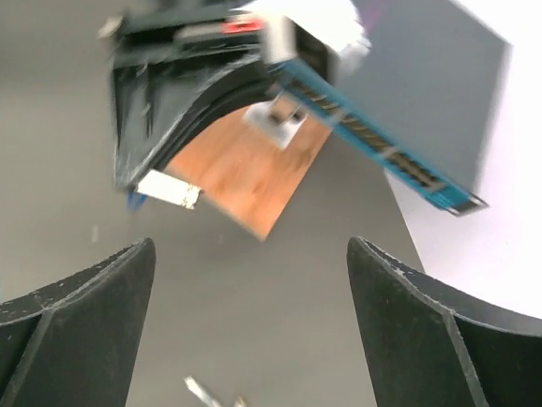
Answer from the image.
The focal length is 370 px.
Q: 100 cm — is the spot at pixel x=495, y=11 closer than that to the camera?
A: yep
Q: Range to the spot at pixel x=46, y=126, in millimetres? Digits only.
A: 532
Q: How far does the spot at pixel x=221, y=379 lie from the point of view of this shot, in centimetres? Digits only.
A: 51.0
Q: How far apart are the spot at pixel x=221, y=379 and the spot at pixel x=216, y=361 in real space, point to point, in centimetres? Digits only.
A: 2.5
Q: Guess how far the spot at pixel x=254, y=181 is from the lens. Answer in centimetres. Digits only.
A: 63.9
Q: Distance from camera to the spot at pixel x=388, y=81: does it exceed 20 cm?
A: yep
